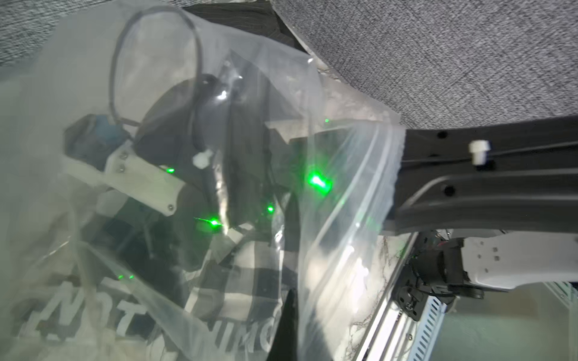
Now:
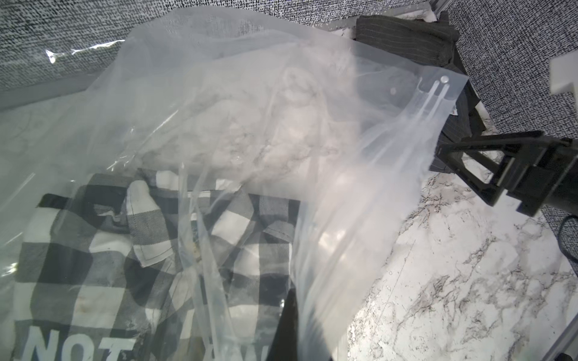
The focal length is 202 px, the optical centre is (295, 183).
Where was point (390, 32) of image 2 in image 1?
[214, 13]
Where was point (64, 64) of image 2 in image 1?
out of view
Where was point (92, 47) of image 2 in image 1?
out of view
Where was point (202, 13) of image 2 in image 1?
out of view
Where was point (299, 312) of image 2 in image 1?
on the gripper
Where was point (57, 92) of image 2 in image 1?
out of view
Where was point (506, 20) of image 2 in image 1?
out of view
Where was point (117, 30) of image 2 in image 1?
out of view
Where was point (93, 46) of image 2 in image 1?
out of view
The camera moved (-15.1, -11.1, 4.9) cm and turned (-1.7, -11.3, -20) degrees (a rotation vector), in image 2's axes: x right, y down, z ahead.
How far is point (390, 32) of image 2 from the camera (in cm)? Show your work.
Match in image 1: (214, 13)
Lens distortion: small, but non-square pixels can throw off triangulation
Depth by eye: about 40.6 cm
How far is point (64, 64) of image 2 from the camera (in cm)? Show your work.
Match in image 1: out of view, so can't triangulate
Depth by eye: about 27.2 cm
